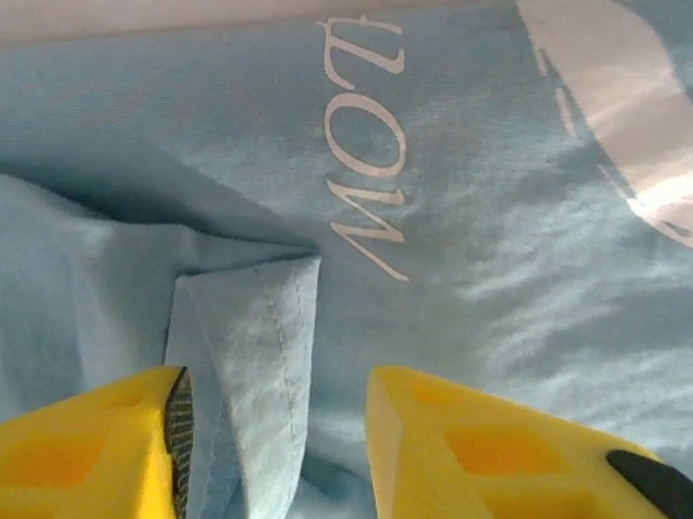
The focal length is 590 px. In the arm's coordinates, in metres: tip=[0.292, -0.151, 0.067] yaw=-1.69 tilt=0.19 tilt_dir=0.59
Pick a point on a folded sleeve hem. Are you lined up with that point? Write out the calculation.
Folded sleeve hem: at (255, 341)
Where the gripper would land: (292, 316)
Gap right in the picture ≈ -0.007 m
Gap up in the picture ≈ -0.003 m
Picture right, in the arm's axes = (cos(yaw), sin(yaw)) = (cos(-1.69), sin(-1.69)) = (-0.119, -0.993)
Picture up, in the arm's axes = (-sin(yaw), cos(yaw)) = (0.993, -0.119)
Move = gap right * picture right + gap up * picture up = -0.007 * (-0.119, -0.993) + (-0.003) * (0.993, -0.119) = (-0.002, 0.007) m
New position = tip + move = (0.292, -0.151) + (-0.002, 0.007) = (0.290, -0.144) m
Length of the move = sqrt((-0.002)^2 + 0.007^2) = 0.007 m
Lined up (within 0.02 m)? 0.007 < 0.02, so yes
